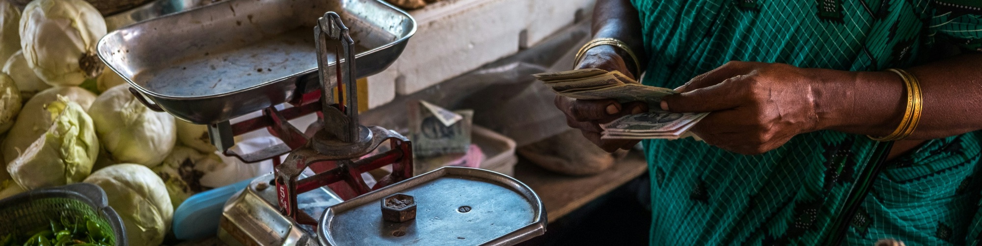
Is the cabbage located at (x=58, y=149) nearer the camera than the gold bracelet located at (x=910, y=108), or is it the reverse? The gold bracelet.
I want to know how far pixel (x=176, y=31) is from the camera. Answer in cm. About 123.3 centimeters.
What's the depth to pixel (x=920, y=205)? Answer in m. About 1.150 meters.
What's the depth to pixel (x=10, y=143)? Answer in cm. About 139.0 centimeters.
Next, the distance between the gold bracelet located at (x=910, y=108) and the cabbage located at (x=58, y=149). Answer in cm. About 100.0 centimeters.
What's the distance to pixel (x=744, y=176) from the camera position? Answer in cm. About 120.9 centimeters.
